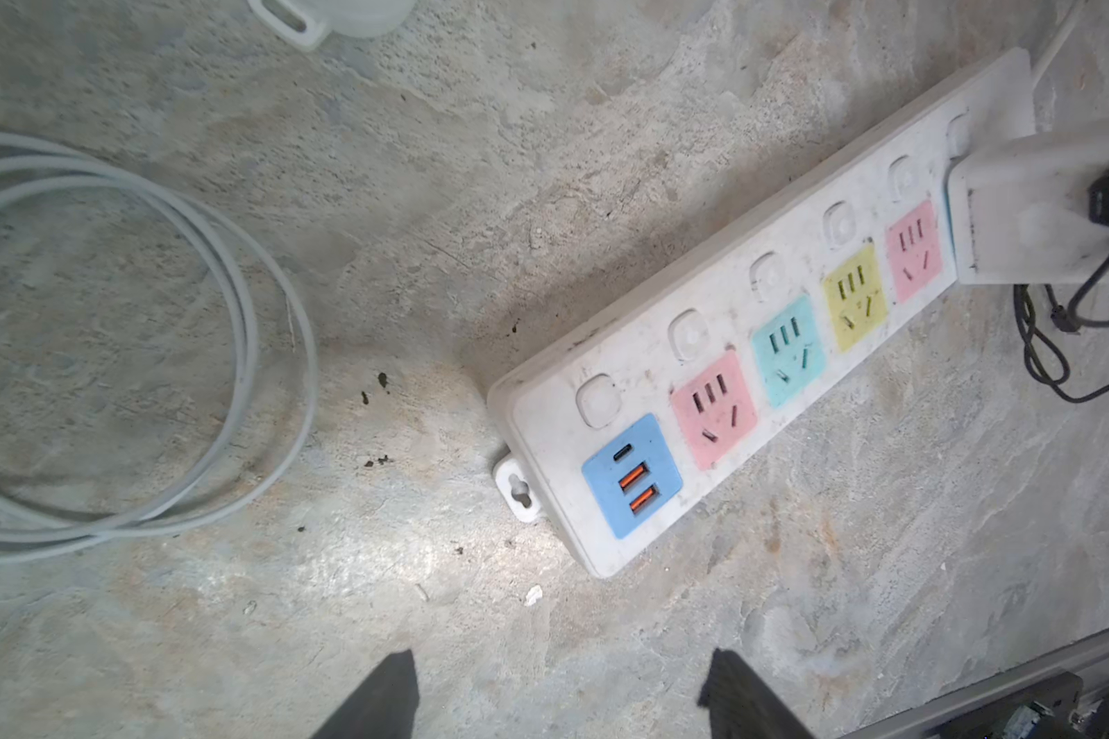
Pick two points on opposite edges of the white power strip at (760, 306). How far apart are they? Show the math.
Real span: about 30.5 cm
Edge pixels: (514, 512), (1031, 81)
Span in the image = sqrt((1031 - 514)^2 + (512 - 81)^2) = 673 px
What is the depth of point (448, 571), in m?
0.177
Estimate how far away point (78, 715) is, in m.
0.139
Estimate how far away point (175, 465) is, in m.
0.139
